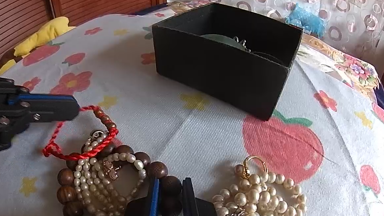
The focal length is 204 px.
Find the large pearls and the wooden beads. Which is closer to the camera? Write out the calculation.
Large pearls: at (261, 199), depth ≈ 10.6 cm
Wooden beads: at (162, 173), depth ≈ 12.7 cm
Comparison: 10.6 < 12.7
Closer to the camera: large pearls
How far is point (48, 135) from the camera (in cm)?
16.2
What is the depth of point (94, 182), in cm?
12.7
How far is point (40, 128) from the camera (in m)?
0.168
